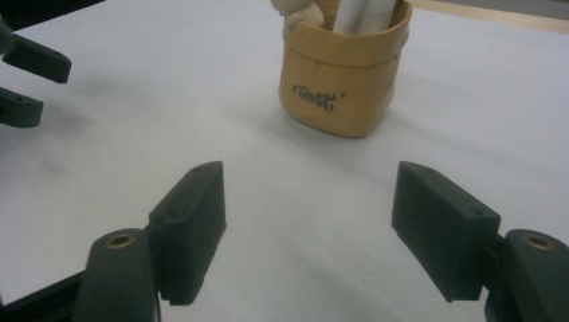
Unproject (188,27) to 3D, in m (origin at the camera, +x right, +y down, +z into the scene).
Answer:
(-0.123, -0.174, 0.374)

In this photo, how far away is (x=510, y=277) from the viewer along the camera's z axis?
5.9cm

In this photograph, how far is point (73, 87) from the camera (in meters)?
0.290

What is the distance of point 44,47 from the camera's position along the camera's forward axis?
234 millimetres

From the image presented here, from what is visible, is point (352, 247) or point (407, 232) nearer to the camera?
point (407, 232)

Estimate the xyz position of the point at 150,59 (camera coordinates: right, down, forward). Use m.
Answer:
(-0.146, -0.113, 0.321)

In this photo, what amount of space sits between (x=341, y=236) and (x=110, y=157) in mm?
177

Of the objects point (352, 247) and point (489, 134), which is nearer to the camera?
point (352, 247)

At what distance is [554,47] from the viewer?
0.281 meters

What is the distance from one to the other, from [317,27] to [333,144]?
0.258 ft

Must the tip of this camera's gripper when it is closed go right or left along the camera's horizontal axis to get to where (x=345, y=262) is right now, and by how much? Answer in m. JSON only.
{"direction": "right", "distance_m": 0.023}

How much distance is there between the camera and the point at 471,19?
0.334m

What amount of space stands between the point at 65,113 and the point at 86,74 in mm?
68

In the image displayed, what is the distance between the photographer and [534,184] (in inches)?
6.89

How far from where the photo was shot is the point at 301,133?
22.0 centimetres

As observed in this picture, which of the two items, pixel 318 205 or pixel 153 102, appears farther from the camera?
pixel 153 102

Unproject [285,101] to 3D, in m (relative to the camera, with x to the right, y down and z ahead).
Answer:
(0.001, -0.045, 0.217)

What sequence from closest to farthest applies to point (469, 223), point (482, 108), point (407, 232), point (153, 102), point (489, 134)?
point (469, 223) → point (407, 232) → point (489, 134) → point (482, 108) → point (153, 102)

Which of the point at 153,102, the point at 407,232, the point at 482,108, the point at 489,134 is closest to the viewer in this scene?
the point at 407,232

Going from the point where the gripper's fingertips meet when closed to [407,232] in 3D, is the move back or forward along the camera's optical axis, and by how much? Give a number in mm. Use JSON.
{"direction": "back", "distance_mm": 21}

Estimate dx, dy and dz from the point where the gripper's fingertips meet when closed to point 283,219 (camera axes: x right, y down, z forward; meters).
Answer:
(-0.009, 0.025, 0.059)

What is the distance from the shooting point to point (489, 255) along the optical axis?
67mm

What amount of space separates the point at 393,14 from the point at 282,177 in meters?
0.122

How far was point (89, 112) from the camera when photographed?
26.0cm

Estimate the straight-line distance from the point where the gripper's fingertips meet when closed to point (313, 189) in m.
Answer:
0.073

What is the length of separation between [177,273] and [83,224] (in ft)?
0.484

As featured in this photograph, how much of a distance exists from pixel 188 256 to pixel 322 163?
141 millimetres
